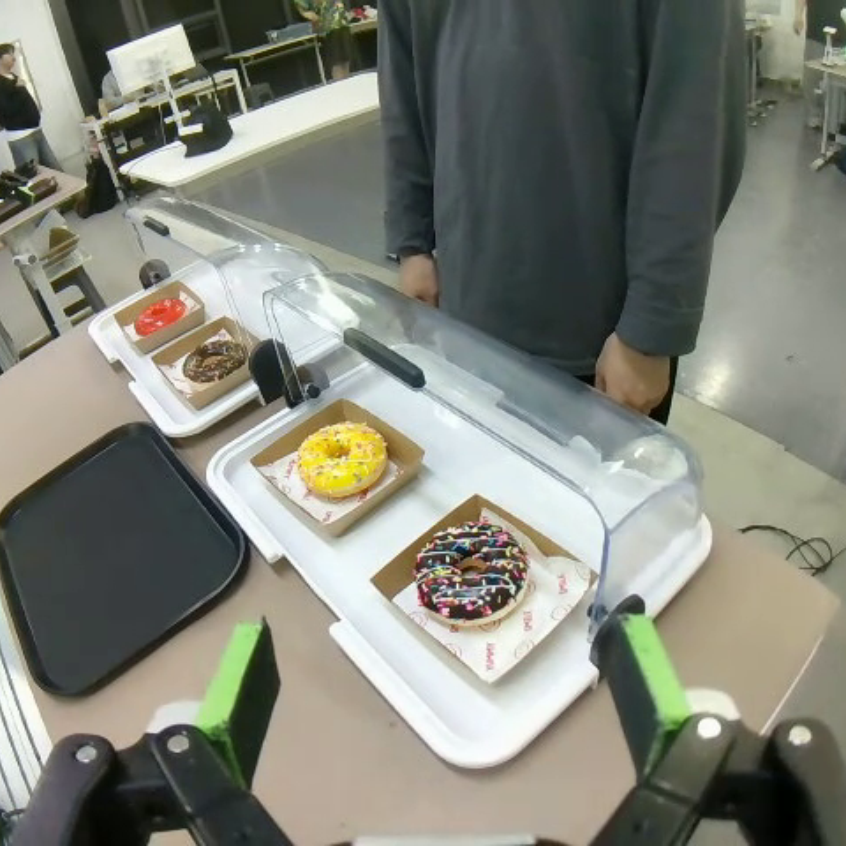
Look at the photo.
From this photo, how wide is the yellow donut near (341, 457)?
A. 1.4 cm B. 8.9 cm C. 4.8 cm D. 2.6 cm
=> B.
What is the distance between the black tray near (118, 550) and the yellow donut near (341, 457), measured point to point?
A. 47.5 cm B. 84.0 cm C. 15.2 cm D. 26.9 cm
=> D.
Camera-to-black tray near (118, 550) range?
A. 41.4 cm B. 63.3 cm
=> B.
